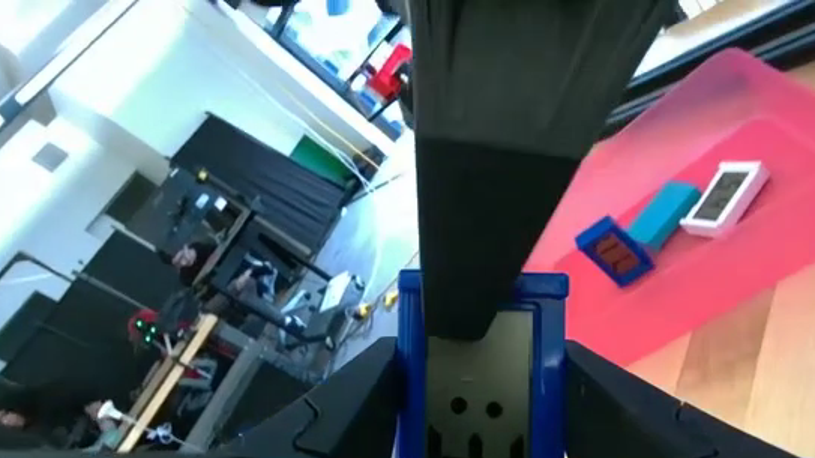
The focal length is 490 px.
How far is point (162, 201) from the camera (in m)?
3.007
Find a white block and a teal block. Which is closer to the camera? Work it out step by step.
White block: at (725, 195), depth: about 36.8 cm
Teal block: at (662, 213), depth: about 40.9 cm
Comparison: 36.8 < 40.9
Closer: white block
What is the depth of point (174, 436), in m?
2.643
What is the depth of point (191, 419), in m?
2.721
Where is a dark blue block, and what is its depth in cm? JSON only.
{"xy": [614, 251], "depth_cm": 39.8}
